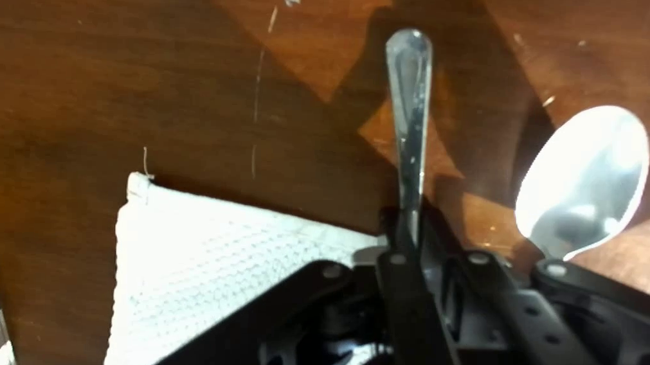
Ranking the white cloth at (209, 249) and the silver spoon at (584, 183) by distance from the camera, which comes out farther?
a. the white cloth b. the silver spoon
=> a
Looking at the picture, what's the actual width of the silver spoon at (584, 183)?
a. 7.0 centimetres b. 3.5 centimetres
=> b
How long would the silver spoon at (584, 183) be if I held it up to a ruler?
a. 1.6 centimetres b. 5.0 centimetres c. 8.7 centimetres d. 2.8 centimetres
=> b
